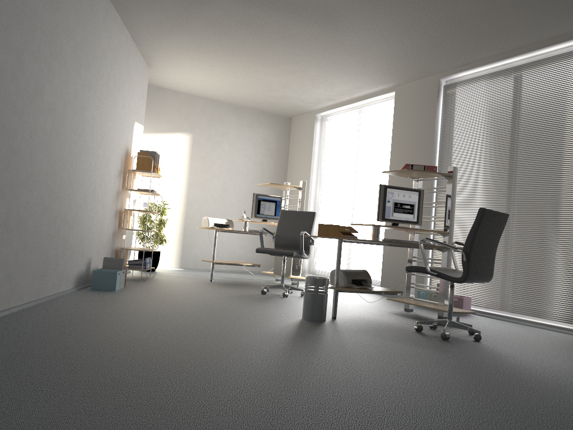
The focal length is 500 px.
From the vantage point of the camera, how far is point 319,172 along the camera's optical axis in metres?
8.84

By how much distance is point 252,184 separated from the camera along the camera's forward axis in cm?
911

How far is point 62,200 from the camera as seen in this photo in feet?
14.2

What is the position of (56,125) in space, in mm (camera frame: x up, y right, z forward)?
(732, -1877, 4046)

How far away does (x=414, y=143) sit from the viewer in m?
6.73

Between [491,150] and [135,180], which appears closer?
[491,150]

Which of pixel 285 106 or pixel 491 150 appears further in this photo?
pixel 285 106

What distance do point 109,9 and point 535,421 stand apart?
5.20 meters

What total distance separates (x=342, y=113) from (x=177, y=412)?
7138 mm

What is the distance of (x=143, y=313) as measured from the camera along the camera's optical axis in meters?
3.92

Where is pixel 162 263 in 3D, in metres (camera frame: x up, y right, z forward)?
(-0.80, -2.06, 8.24)

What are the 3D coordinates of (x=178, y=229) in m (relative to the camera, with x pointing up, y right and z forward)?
(-0.25, -1.82, 8.38)

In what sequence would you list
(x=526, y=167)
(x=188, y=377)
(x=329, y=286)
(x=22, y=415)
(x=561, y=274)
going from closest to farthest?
(x=22, y=415) < (x=188, y=377) < (x=329, y=286) < (x=561, y=274) < (x=526, y=167)

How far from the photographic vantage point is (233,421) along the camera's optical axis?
183 cm

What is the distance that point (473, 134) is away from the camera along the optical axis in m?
6.02

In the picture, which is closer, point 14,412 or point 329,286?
point 14,412

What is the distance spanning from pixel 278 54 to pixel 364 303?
326cm

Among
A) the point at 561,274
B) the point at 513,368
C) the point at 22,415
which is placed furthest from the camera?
the point at 561,274

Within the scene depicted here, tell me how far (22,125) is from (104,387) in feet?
7.25

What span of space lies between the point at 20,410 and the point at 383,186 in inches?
154

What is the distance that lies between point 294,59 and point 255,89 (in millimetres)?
1572

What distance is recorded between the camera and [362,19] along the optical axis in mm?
5102

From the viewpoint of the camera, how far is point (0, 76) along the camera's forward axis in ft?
10.2
